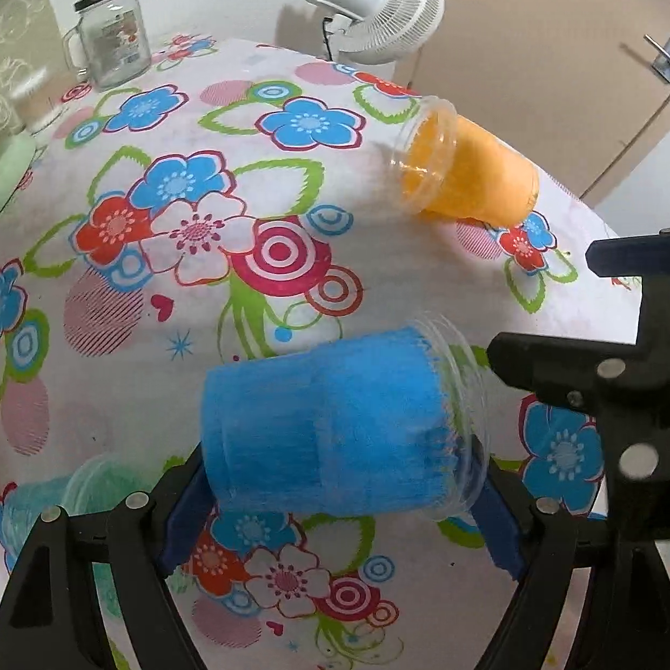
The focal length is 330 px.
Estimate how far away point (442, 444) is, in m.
0.086
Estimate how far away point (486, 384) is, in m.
0.171
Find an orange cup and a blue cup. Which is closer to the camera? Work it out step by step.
Orange cup: at (472, 173), depth ≈ 15.2 cm
Blue cup: at (337, 427), depth ≈ 8.8 cm
Depths: 8.8 < 15.2
Closer: blue cup
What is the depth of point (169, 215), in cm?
18.3
